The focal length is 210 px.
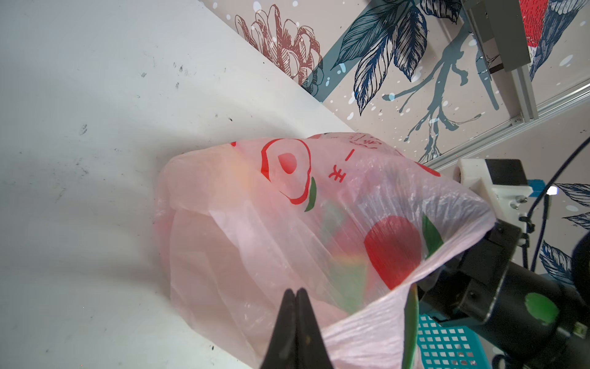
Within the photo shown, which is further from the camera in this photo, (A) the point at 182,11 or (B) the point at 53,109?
(A) the point at 182,11

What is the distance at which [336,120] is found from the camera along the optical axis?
651 mm

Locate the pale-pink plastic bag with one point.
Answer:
[255, 223]

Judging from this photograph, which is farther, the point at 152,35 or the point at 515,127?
the point at 515,127

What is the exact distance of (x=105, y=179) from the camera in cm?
19.7

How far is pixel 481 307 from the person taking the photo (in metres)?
0.123

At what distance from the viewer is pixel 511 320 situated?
131 millimetres

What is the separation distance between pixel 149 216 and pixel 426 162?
99.4 cm

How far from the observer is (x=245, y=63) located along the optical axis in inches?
17.58

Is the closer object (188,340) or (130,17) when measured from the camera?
(188,340)

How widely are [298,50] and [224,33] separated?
0.183 meters

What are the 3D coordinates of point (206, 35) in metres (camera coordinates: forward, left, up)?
(0.397, 0.167, 0.258)

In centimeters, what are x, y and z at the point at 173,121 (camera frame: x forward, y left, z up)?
(27.2, 15.8, 7.2)

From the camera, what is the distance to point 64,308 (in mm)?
149

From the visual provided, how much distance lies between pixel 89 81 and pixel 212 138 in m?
0.136

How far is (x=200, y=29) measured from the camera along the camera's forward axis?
39.1 cm

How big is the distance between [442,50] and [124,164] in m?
0.729

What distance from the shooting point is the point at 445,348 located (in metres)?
0.387
